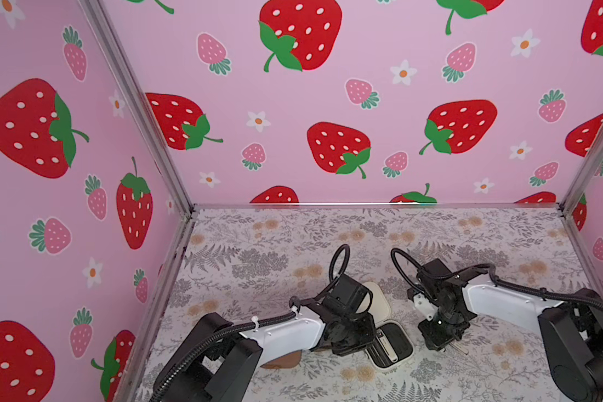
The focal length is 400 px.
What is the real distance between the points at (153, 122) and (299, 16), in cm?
46.8
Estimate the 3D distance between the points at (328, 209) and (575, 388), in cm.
85.6
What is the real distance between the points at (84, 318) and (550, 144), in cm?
120.4
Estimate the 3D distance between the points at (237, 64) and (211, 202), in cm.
46.5
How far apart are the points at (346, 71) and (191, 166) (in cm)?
52.4
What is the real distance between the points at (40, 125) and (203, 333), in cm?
52.6
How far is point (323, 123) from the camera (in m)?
1.054
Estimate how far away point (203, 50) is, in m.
0.906
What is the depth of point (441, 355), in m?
0.927
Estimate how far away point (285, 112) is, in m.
1.031
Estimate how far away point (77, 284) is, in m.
0.814
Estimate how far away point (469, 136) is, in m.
1.091
